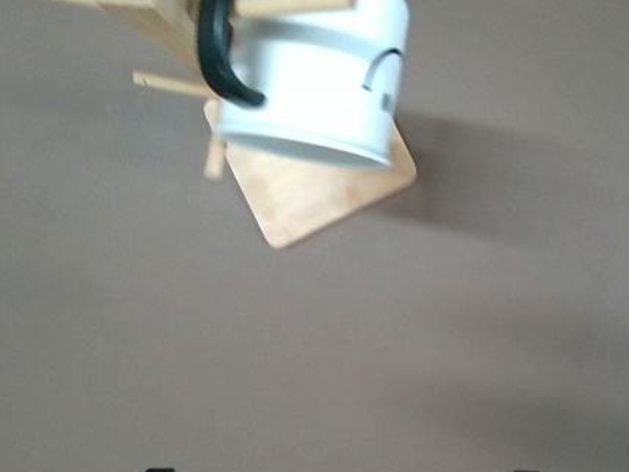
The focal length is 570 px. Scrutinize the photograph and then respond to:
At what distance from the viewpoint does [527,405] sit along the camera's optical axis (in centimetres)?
51.8

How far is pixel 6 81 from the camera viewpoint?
637 mm

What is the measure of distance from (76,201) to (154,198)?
0.084 meters

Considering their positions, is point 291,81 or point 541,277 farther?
point 541,277

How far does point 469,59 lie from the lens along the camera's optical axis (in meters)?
0.541

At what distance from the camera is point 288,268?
1.872ft

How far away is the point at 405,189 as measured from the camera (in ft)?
1.802

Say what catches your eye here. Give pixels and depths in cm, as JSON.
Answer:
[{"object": "desk", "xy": [610, 296], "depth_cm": 50.7}]

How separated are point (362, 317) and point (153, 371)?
0.739 ft

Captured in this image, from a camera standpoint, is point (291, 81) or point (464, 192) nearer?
point (291, 81)

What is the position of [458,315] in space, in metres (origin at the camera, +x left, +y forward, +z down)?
(-0.139, 0.535, 0.077)

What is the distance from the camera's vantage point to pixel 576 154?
51.8 centimetres

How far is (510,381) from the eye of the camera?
52.2 centimetres

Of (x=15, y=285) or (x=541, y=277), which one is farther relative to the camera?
(x=15, y=285)

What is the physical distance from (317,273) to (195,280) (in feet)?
0.411

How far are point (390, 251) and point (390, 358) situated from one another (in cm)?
10.5

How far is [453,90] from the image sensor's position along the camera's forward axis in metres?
0.543

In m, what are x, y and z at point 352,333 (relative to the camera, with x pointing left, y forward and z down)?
(-0.038, 0.555, 0.096)
